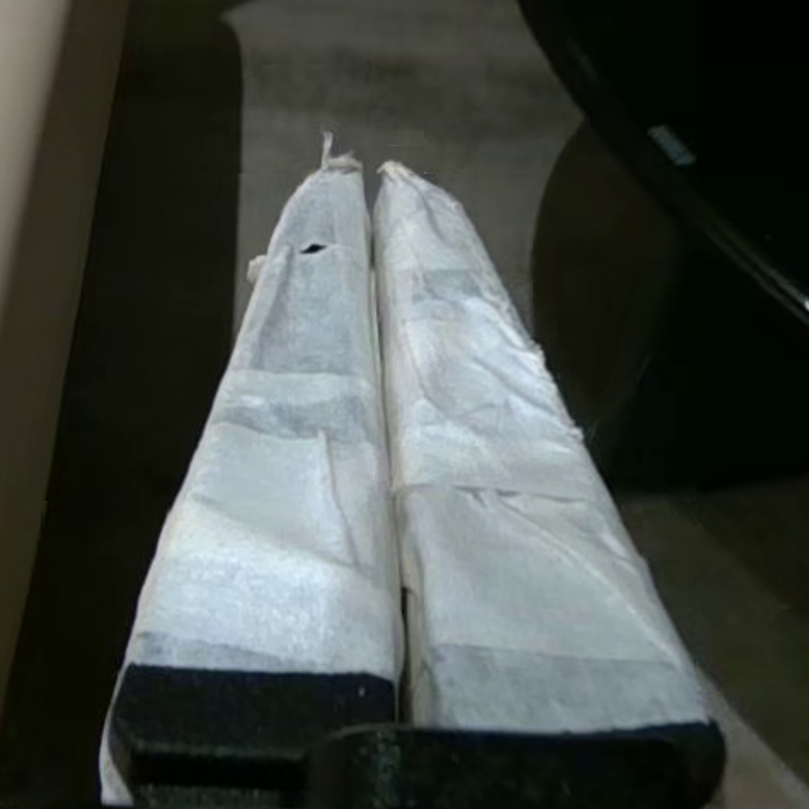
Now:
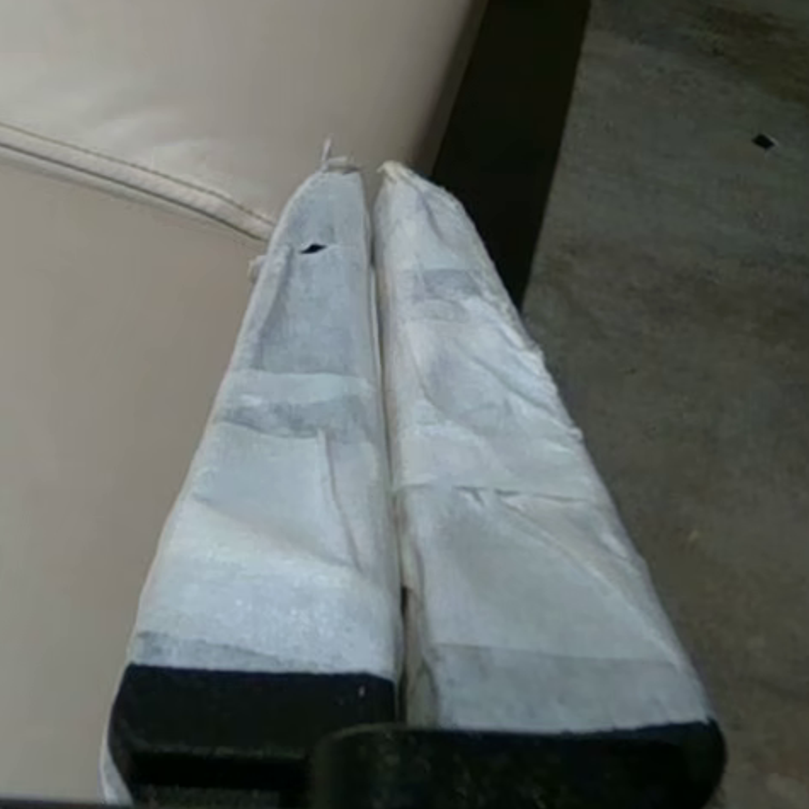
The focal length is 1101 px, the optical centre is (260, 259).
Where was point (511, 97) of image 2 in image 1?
[184, 194]
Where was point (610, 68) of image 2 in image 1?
[272, 144]
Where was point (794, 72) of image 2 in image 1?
[445, 110]
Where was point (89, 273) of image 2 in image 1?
out of view
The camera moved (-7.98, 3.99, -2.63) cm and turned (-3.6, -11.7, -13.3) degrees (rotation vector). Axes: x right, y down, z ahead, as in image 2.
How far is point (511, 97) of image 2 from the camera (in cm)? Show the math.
Same point in image 1: (184, 194)
Lens distortion: small
Corrected for the turn = (184, 194) rotated by (3.6, 11.7, 13.3) degrees = (434, 134)
Parallax in x = 434 - 511 = -77 px
Pixels from centre = 434 - 260 = 174 px
Depth = (focal length * move right - pixels from centre * move ahead) / parallax = (1101 * (-7.98) - 174 * (-2.63)) / (-77) = (-8785.98 - (-457.62)) / (-77) = -8328.36 / (-77) = 108.2 cm
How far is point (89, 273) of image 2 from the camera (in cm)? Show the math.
Same point in image 1: out of view, so can't triangulate
Estimated depth ≈ 36.7 cm
